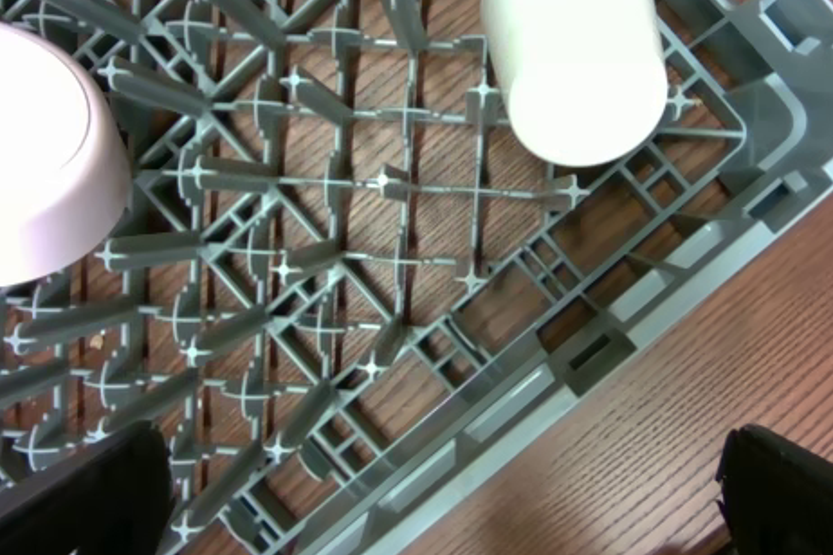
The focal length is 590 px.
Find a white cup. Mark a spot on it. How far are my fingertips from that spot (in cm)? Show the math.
Where the fingertips would meet: at (444, 455), depth ~ 9.5 cm
White cup: at (568, 2), depth ~ 21.0 cm
Ahead = object depth - fingertip depth = 21.0 - 9.5 = 11.5 cm
Right of the fingertips ~ 4.4 cm
Down from the fingertips ~ -12.1 cm
Total distance = sqrt(ahead**2 + right**2 + down**2) = sqrt(11.5**2 + 4.4**2 + (-12.1)**2) = 17.3 cm
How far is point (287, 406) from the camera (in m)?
0.326
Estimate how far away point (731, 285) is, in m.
0.321
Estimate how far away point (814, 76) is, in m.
0.232
